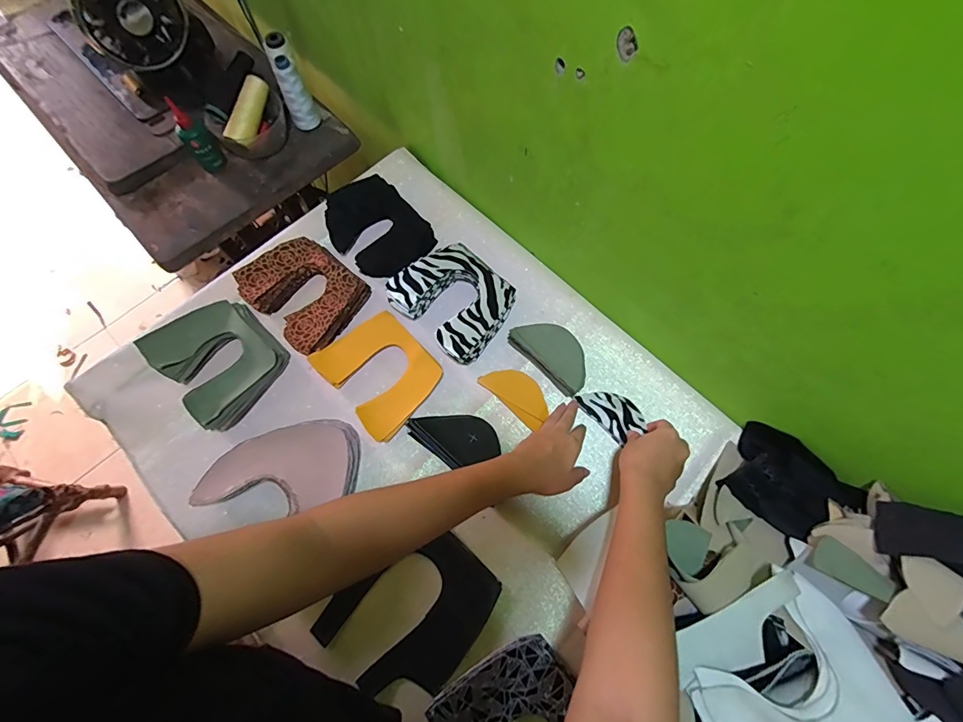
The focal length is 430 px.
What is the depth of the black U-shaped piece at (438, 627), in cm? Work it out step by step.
Edge pixels: (356, 685), (490, 570)
True size ≈ 20.3 cm
Size in the image = √((490 - 356)² + (685 - 570)²) = 177 px
Depth = focal length · true size / size in the image = 430 · 20.3 / 177 = 49.3 cm
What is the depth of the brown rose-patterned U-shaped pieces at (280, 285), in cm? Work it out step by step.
Edge pixels: (264, 252), (344, 329)
True size ≈ 16.2 cm
Size in the image = √((344 - 264)² + (329 - 252)²) = 111 px
Depth = focal length · true size / size in the image = 430 · 16.2 / 111 = 62.8 cm
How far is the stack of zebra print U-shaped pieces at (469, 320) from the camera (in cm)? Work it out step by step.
Edge pixels: (397, 272), (487, 346)
True size ≈ 16.5 cm
Size in the image = √((487 - 397)² + (346 - 272)²) = 117 px
Depth = focal length · true size / size in the image = 430 · 16.5 / 117 = 60.6 cm
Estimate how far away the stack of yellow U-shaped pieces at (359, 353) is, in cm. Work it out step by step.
Edge pixels: (315, 352), (388, 441)
True size ≈ 15.6 cm
Size in the image = √((388 - 315)² + (441 - 352)²) = 115 px
Depth = focal length · true size / size in the image = 430 · 15.6 / 115 = 58.3 cm
